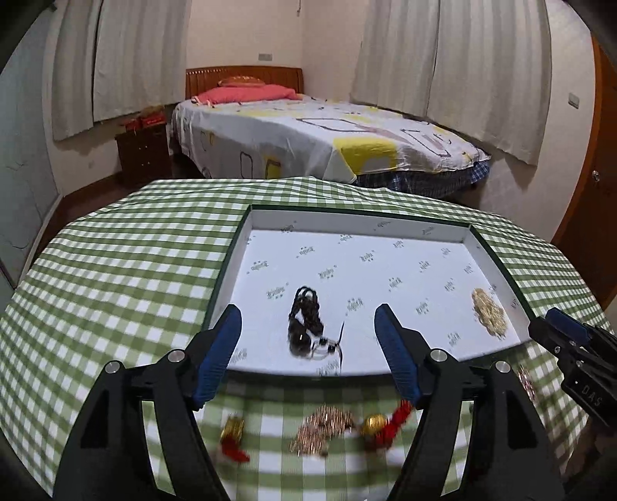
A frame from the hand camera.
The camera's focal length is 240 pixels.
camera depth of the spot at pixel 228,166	0.933 m
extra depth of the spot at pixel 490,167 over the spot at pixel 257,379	1.106 m
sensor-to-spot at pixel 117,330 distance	0.168 m
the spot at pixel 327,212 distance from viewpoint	0.304 m
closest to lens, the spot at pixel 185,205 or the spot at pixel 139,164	the spot at pixel 185,205
